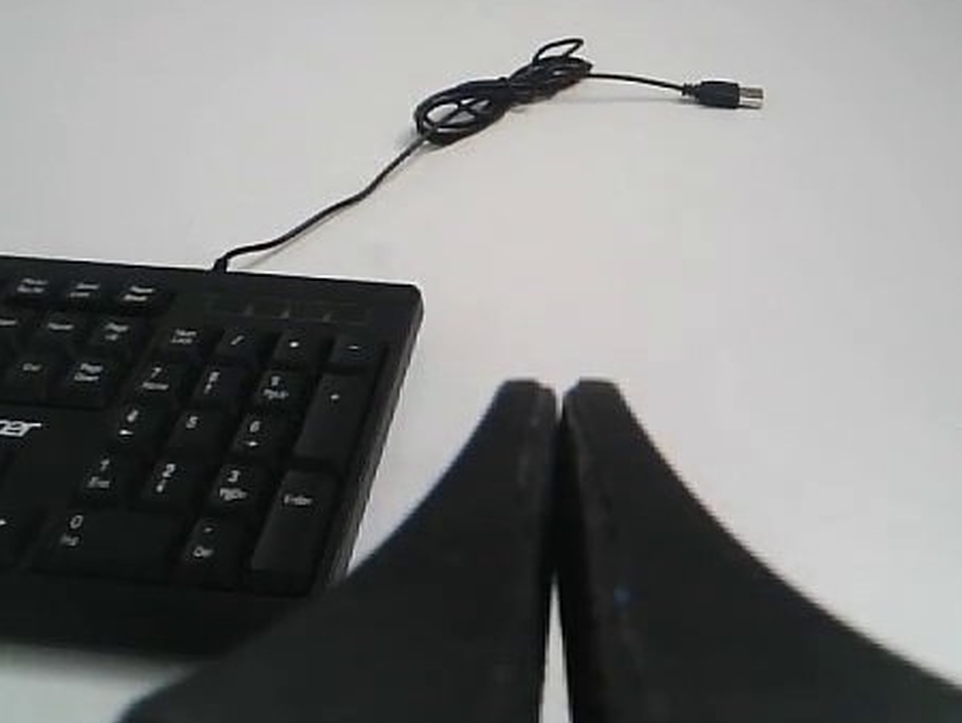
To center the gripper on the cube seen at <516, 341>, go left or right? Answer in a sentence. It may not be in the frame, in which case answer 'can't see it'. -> can't see it
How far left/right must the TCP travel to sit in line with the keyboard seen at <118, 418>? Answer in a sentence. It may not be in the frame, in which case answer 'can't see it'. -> Relative to the jaws, the side-to-side position of the keyboard seen at <118, 418> is 12.6 centimetres left.
